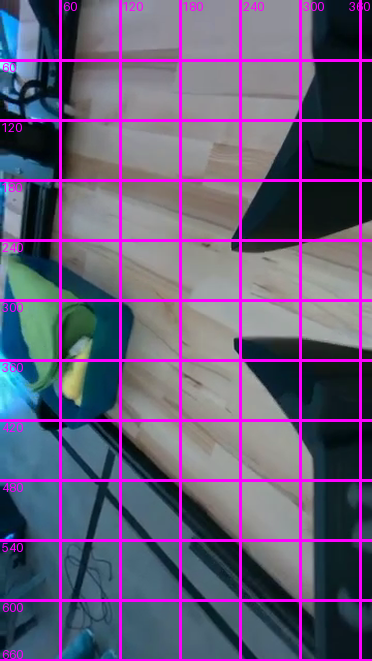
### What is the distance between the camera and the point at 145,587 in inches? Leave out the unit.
75.5

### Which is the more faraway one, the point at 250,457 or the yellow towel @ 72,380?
yellow towel @ 72,380

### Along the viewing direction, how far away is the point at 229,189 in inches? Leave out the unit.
13.5

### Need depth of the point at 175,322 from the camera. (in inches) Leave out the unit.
16.2

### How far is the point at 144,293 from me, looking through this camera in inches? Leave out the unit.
17.3

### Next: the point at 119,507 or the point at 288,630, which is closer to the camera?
point at 288,630

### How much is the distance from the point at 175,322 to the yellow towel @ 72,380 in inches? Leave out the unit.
5.9

